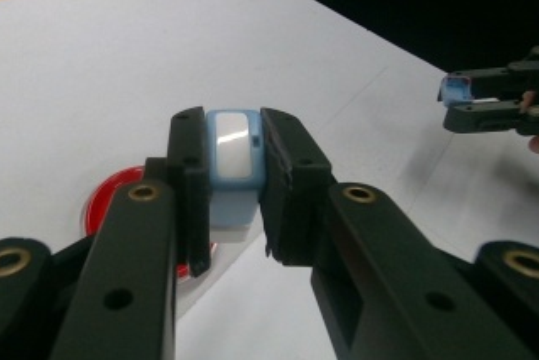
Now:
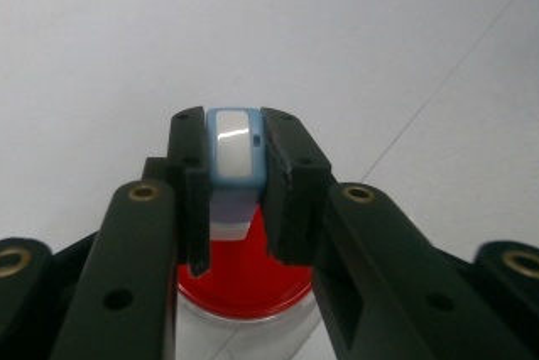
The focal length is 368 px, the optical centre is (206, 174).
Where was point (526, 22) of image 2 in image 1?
[353, 121]
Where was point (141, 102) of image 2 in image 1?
[83, 129]
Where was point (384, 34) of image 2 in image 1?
hidden
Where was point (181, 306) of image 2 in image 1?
hidden
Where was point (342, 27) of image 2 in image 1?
[238, 103]
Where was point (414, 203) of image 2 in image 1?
hidden
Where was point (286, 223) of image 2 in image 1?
on the gripper
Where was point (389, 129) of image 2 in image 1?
hidden
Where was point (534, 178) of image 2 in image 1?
hidden
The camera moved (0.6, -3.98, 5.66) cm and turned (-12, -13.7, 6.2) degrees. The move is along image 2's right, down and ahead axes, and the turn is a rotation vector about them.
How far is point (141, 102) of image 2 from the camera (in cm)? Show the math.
Same point in image 1: (83, 129)
Lens distortion: small
Without the rotation = (83, 129) rotated by (12, 13.7, -6.2) degrees = (164, 61)
Parallax in y = 61 - 102 = -41 px
Pixels from centre = 61 - 174 = -113 px
Depth = (focal length · move down - pixels from centre · move ahead) / parallax = (368 · (-3.98) - (-113) · 5.66) / (-41) = (-1464.64 - (-639.58)) / (-41) = -825.06 / (-41) = 20.1 cm
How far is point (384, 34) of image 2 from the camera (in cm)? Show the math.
Same point in image 1: hidden, so can't triangulate
Estimated depth ≈ 21.7 cm
